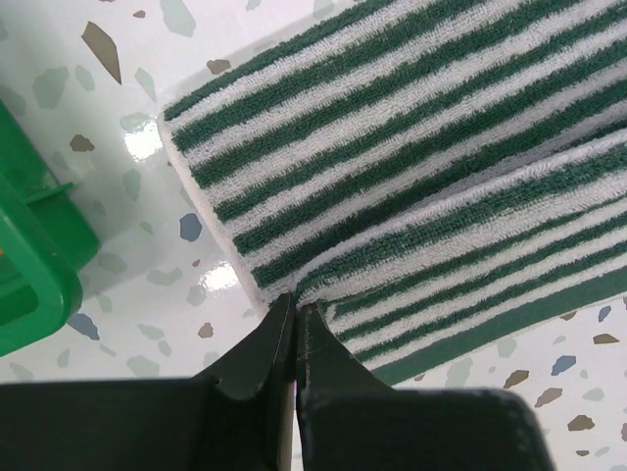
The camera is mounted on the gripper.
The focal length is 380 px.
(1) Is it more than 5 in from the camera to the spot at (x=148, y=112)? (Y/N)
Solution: Y.
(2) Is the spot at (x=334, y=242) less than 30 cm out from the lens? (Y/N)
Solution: Y.
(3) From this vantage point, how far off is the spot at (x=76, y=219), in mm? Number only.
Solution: 193
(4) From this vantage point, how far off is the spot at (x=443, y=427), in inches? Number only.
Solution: 1.2
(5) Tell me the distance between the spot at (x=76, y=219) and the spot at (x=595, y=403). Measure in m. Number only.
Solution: 0.347
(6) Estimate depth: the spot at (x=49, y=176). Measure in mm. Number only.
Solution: 187
